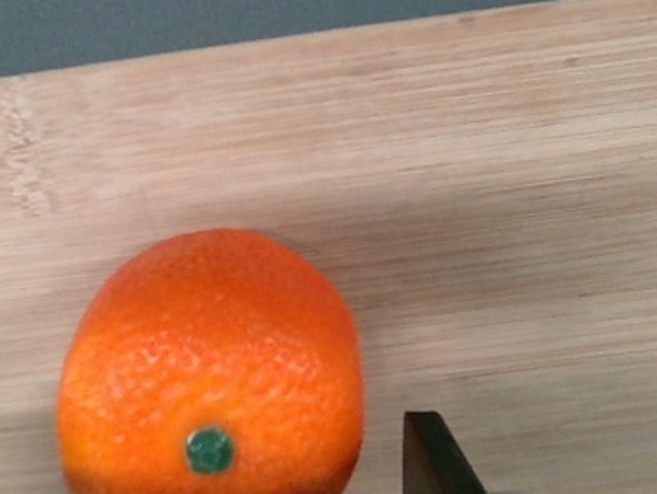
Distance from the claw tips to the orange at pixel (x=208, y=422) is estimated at 4.0 centimetres.
